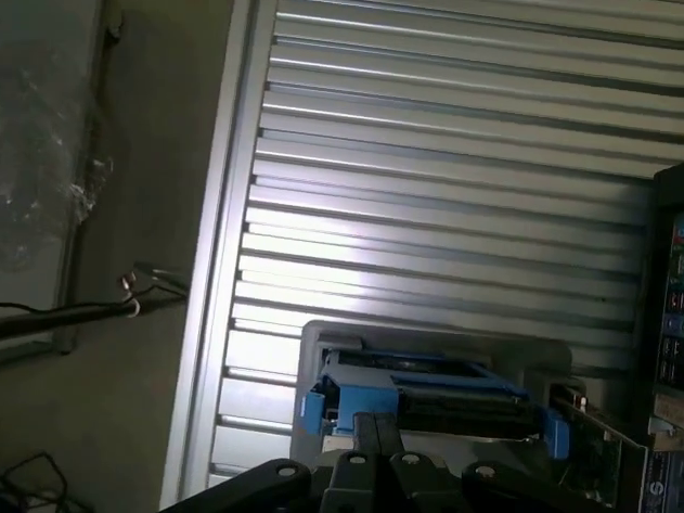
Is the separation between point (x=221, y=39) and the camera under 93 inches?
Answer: yep
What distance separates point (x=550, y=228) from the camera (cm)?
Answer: Roughly 34.5 centimeters from the viewpoint.
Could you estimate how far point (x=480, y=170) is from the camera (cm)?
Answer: Its depth is about 34.8 centimeters.
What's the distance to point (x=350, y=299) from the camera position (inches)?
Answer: 13.6 inches.
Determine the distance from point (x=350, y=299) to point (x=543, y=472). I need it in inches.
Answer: I'd say 7.6 inches.
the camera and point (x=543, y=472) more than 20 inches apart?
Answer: nope
